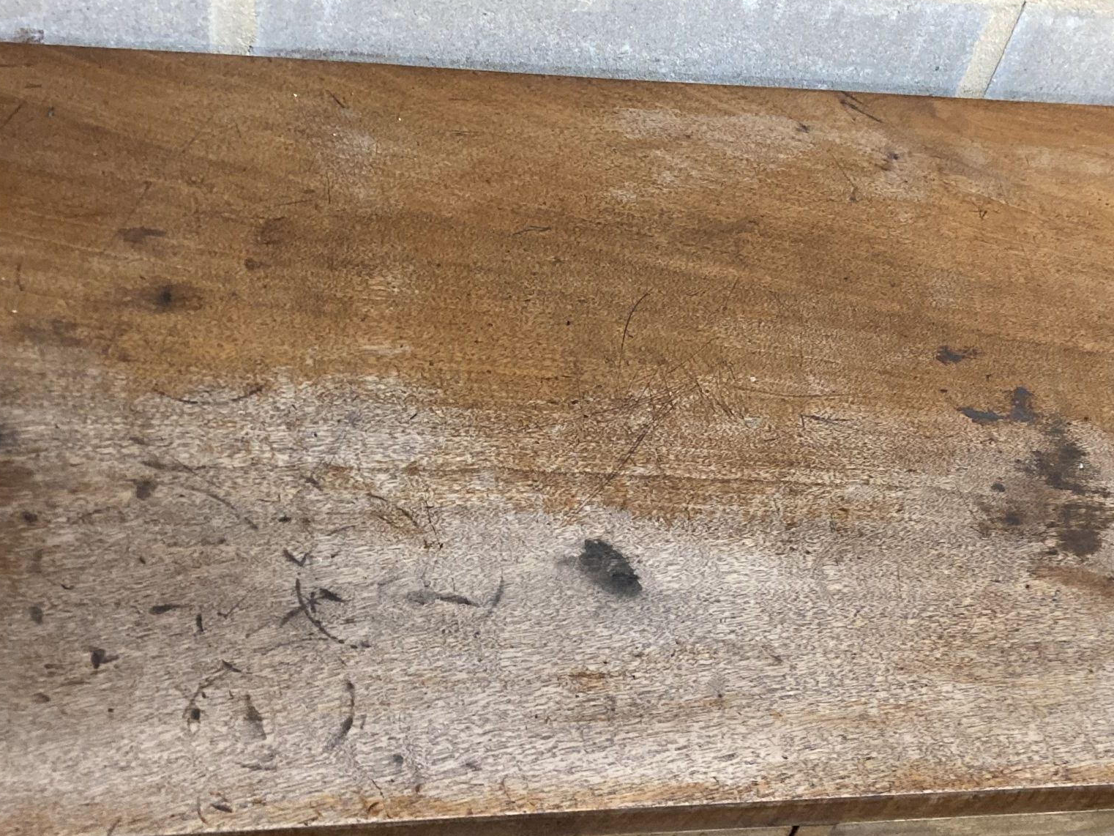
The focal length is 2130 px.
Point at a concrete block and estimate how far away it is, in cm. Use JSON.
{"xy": [619, 31], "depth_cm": 126.7}
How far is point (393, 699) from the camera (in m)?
0.94
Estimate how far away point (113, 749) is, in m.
0.91
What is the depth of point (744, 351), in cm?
111.6
